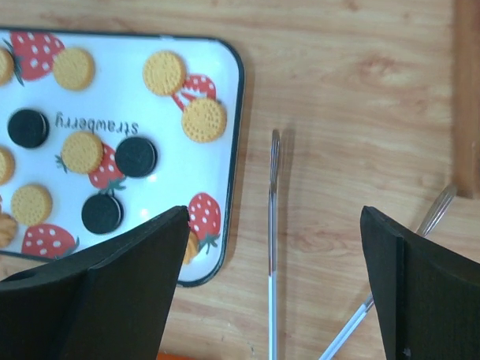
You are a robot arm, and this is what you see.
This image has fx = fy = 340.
Q1. The black cookie seen at column 28, row 123 — how wide is it in reality (cm)? Round it.
A1. approximately 5 centimetres

Q2. Say the depth of the tray seen at column 114, row 109. Give it in cm. Round it.
A2. approximately 39 centimetres

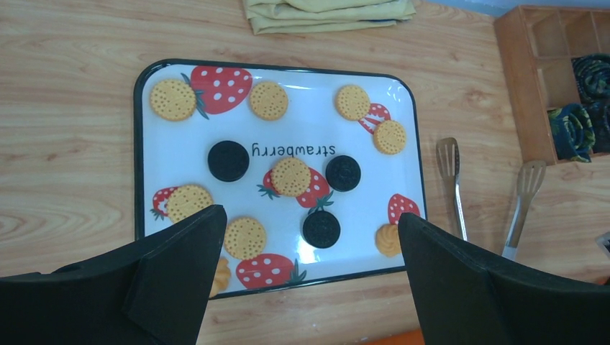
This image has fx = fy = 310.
Q3. Say the depth of the golden swirl cookie seen at column 386, row 236. Give it in cm. Round it.
A3. approximately 40 centimetres

